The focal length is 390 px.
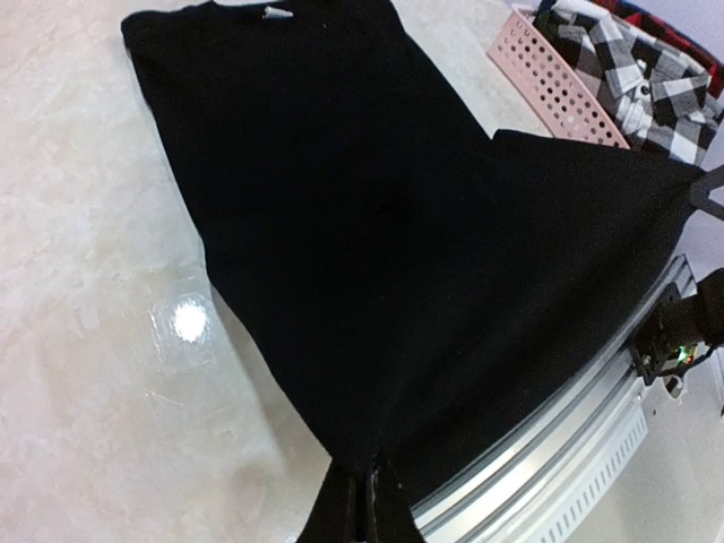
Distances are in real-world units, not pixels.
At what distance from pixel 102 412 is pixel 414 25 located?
0.513 meters

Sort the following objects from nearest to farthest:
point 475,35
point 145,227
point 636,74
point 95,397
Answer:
point 95,397 < point 145,227 < point 636,74 < point 475,35

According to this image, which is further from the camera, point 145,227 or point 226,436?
point 145,227

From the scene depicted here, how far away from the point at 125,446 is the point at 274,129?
24.7cm

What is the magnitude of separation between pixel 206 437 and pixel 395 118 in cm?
29.9

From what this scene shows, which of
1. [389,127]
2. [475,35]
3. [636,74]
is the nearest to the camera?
[389,127]

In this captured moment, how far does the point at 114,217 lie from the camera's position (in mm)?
227

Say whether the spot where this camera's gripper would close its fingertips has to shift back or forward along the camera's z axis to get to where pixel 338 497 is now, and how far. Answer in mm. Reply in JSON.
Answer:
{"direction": "back", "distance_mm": 24}

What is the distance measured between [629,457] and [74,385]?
512 millimetres

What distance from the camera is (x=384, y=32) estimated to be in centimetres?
37.7

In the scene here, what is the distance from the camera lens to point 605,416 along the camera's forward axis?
0.321m

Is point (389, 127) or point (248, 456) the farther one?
point (389, 127)

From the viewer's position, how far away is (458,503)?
0.795 feet

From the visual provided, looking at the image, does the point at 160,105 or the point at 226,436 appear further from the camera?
the point at 160,105

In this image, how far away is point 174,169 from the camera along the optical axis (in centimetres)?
25.2

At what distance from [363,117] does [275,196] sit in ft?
0.381

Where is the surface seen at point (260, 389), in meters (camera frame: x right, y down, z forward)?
(-0.062, 0.078, 0.227)

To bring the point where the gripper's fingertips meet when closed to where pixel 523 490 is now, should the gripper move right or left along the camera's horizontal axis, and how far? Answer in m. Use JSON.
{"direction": "right", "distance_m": 0.136}

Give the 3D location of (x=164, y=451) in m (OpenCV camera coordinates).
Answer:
(-0.117, 0.112, 0.192)

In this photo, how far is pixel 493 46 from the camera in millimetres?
443

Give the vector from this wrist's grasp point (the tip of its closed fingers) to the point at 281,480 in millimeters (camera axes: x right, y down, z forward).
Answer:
(-49, 81, 118)

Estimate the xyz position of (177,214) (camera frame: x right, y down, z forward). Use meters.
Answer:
(-0.126, -0.035, 0.244)

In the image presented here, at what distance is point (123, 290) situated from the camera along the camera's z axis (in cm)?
21.5

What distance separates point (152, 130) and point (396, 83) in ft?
0.760

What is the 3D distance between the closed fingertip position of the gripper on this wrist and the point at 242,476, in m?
0.153

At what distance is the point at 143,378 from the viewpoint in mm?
203

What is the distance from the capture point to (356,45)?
1.157 ft
